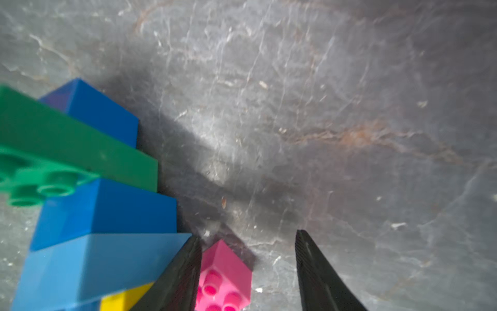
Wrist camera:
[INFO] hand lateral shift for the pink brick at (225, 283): Left 1.1 centimeters
